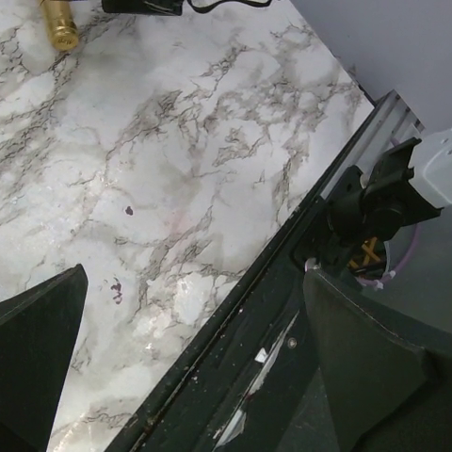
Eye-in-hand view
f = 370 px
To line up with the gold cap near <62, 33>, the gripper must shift left.
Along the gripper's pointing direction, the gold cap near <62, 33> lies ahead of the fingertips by 289 mm.
